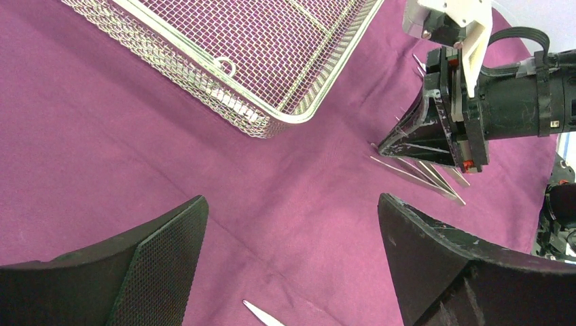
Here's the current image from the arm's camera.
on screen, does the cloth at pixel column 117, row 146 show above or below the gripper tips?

In the shot, the cloth at pixel column 117, row 146 is above the gripper tips.

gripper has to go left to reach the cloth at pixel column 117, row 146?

Yes

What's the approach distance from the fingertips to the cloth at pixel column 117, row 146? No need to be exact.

Still 7 centimetres.

